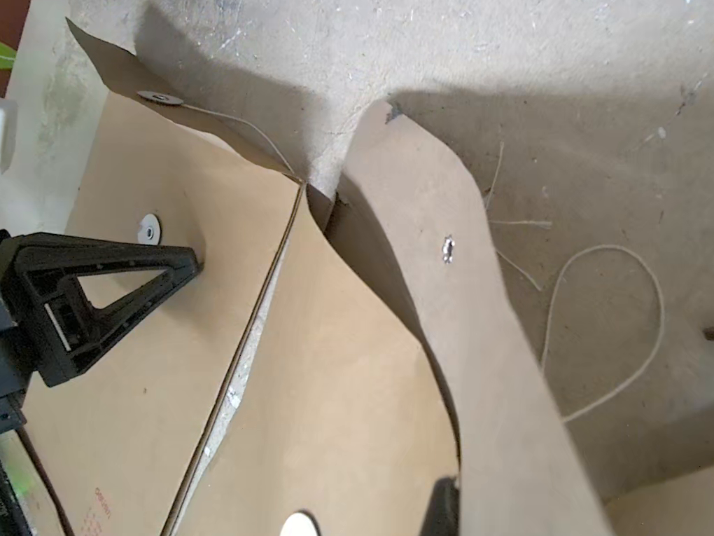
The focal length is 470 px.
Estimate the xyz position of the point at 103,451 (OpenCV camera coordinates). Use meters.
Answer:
(-0.169, 0.117, 0.382)

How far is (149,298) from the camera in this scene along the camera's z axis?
0.31 m

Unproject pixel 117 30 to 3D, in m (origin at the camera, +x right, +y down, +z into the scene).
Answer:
(-0.186, -0.180, 0.419)

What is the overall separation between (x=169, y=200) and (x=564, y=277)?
0.27m

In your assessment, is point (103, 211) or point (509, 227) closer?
point (509, 227)

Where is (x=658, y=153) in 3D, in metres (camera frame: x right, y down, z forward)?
(0.105, -0.037, 0.146)

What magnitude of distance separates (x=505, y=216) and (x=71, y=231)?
1.248ft

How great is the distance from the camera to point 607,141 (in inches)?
6.21

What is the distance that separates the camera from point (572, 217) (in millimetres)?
166

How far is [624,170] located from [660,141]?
0.01 metres

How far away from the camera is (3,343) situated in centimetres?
25.3

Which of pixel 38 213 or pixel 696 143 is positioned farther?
pixel 38 213

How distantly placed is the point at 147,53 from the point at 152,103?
85 millimetres

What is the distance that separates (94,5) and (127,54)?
0.11m

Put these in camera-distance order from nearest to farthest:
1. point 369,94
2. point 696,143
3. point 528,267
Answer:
point 696,143 < point 528,267 < point 369,94

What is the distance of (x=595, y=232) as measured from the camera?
16.0 cm

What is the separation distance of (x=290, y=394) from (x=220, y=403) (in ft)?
0.21

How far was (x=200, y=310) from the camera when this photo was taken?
31.4 cm

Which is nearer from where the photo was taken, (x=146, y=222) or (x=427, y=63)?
(x=427, y=63)

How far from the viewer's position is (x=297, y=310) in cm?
24.8

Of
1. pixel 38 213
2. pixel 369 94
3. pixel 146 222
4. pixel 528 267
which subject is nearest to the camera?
pixel 528 267

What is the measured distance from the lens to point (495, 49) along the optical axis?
0.624 feet

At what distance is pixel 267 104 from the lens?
288mm
